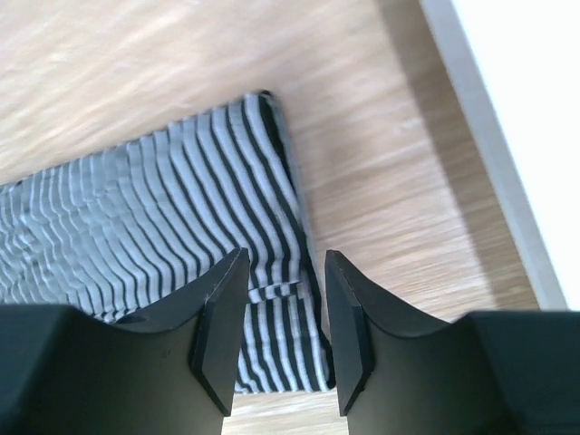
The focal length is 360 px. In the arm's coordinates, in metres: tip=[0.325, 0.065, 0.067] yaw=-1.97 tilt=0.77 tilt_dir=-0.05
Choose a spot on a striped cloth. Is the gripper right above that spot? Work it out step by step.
Striped cloth: at (105, 231)
Going straight down, the gripper lands at: (317, 233)
Gap right in the picture ≈ -0.143 m
Gap up in the picture ≈ -0.007 m
Picture right, in the arm's axes = (cos(yaw), sin(yaw)) = (cos(-1.97), sin(-1.97)) = (-0.389, -0.921)
Picture up, in the arm's axes = (-sin(yaw), cos(yaw)) = (0.921, -0.389)
Move = gap right · picture right + gap up · picture up = -0.143 · (-0.389, -0.921) + (-0.007) · (0.921, -0.389) = (0.049, 0.134) m
New position = tip + move = (0.325, 0.065) + (0.049, 0.134) = (0.374, 0.199) m
Distance to move = √(0.049² + 0.134²) = 0.143 m
Lined up (within 0.02 m)? 0.143 ≥ 0.02, so no
